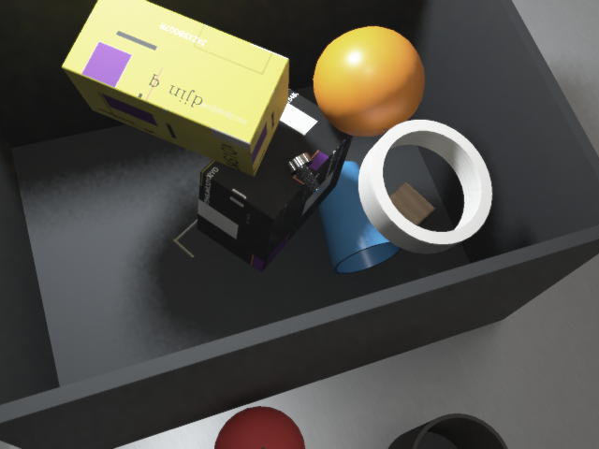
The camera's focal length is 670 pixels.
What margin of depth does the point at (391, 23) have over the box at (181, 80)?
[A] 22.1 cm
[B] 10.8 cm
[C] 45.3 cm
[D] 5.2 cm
[A]
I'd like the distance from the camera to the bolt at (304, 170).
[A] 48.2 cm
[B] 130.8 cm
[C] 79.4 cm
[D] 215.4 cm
[A]
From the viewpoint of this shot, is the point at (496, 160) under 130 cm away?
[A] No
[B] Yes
[B]
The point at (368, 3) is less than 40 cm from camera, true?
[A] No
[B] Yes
[A]
